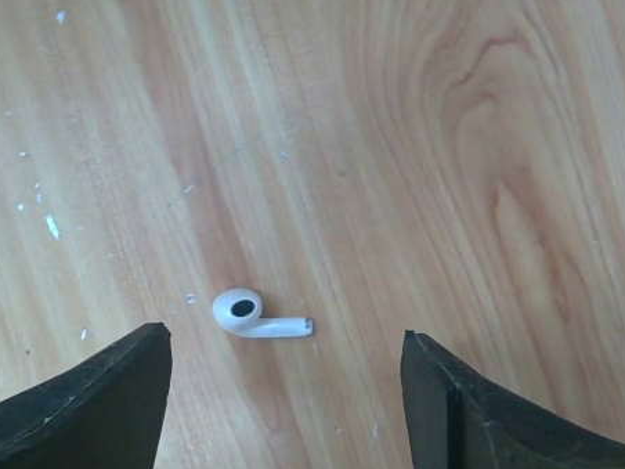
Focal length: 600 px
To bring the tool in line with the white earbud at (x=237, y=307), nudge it left.
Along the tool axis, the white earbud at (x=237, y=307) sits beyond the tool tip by 28 millimeters.
